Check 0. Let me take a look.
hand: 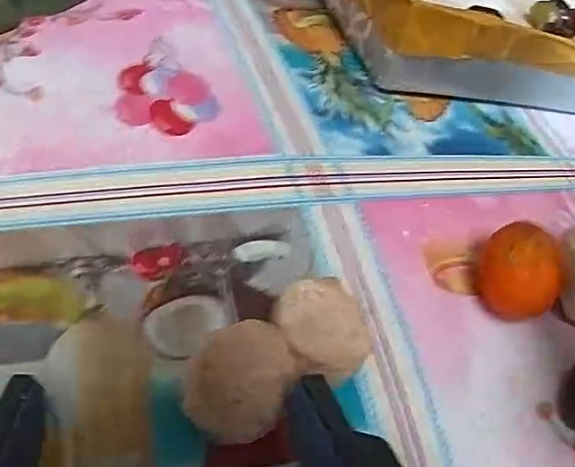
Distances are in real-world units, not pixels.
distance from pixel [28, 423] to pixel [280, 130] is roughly 14.5 cm
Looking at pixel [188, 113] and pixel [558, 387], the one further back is pixel [188, 113].
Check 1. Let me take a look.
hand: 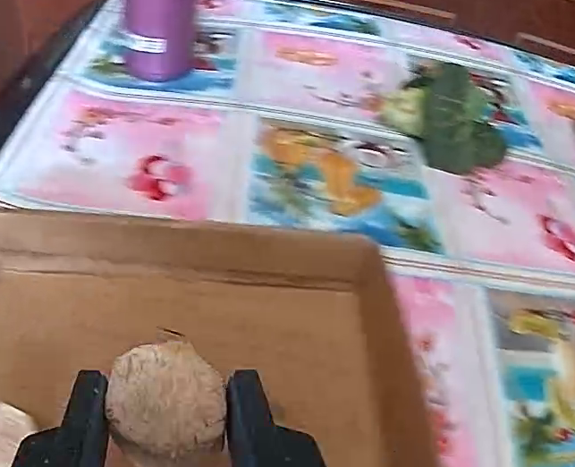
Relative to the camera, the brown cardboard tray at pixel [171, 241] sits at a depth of 26.4 cm.
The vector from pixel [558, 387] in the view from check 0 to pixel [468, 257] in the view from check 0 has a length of 5.7 cm.
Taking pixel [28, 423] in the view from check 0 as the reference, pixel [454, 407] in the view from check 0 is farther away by 6.1 cm.
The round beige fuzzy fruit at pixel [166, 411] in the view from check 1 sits 10.8 cm from the camera.
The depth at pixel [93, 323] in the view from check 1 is 24.8 cm.
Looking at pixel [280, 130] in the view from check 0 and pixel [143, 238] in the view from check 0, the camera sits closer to pixel [143, 238] in the view from check 0.
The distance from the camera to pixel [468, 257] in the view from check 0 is 19.3 cm.
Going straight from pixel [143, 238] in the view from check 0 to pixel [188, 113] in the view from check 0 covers 6.2 cm.
